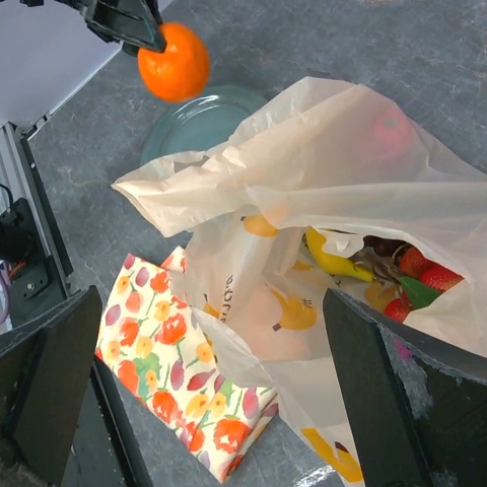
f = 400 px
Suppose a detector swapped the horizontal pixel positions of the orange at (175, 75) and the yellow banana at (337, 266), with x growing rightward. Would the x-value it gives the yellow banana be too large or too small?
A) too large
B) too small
B

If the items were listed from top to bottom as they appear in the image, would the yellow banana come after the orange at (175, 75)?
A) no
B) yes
B

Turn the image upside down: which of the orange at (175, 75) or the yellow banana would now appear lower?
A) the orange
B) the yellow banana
A

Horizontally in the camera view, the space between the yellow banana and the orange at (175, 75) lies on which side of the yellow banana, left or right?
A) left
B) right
A

